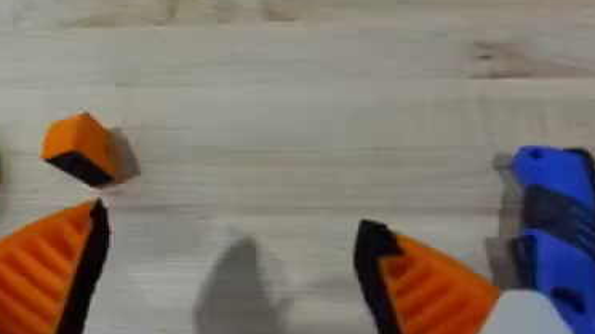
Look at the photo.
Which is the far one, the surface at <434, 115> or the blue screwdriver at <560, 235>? That would be the surface at <434, 115>.
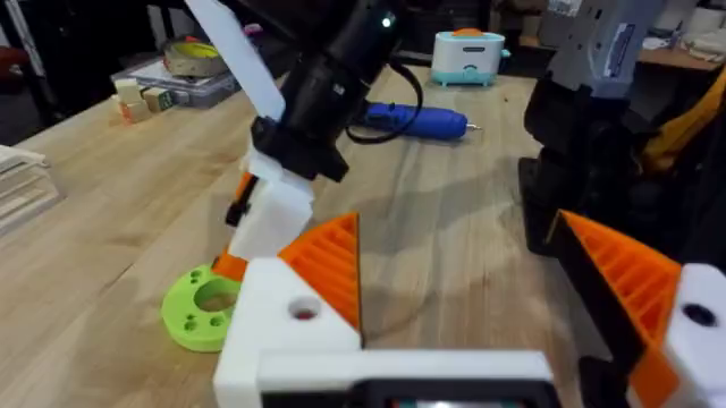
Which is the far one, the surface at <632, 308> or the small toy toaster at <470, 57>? That would be the small toy toaster at <470, 57>.
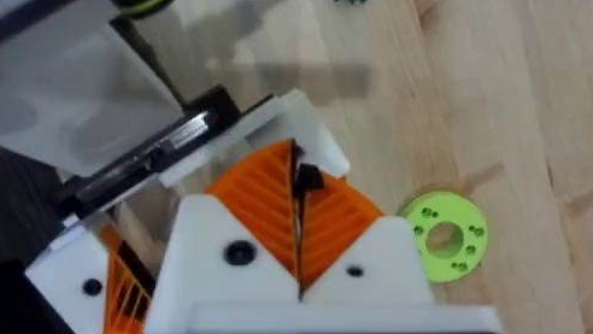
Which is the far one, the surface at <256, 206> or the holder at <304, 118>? That would be the holder at <304, 118>.
